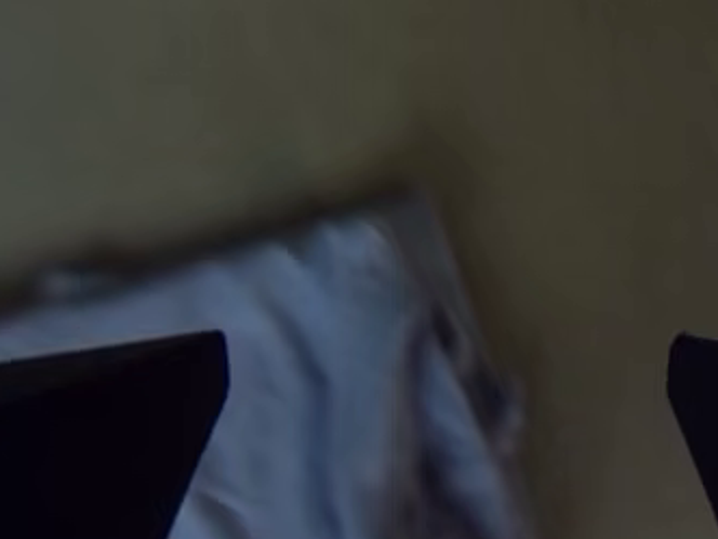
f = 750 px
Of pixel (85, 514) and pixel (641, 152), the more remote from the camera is pixel (641, 152).
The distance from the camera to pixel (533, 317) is 13.3 in.
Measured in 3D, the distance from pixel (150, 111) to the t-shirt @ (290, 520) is 7.7 in.
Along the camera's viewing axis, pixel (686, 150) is 14.1 in out.
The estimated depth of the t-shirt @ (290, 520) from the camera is 12.2 in.
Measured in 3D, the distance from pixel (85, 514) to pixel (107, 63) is 12.2 in.
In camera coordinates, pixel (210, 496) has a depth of 12.2 in.
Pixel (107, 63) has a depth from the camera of 13.5 in.
